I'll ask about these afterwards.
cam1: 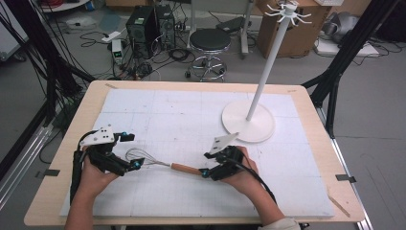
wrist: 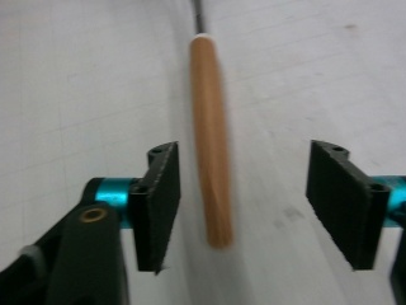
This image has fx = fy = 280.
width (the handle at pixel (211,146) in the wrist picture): 16 millimeters
